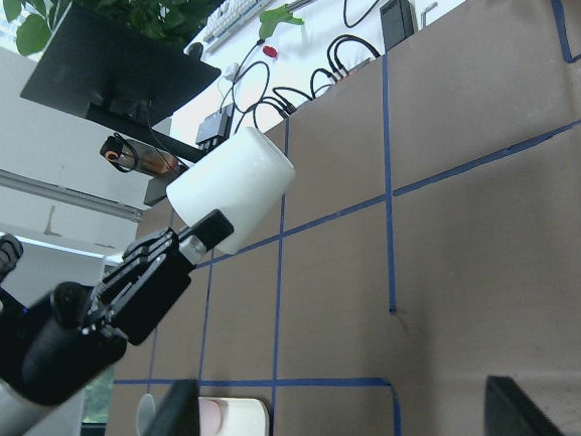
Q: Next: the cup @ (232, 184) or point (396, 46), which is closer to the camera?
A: cup @ (232, 184)
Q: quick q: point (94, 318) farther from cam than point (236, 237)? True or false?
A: false
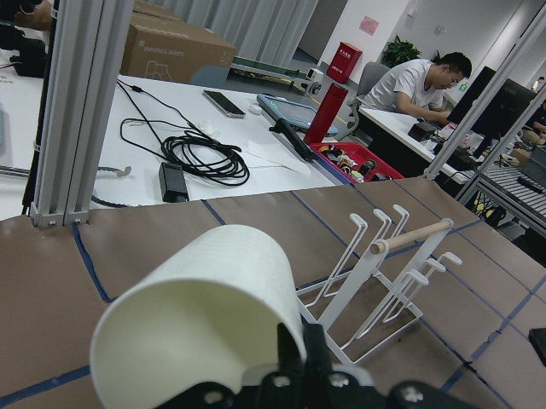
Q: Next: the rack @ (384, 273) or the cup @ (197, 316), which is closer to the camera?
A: cup
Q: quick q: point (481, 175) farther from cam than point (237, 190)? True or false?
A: true
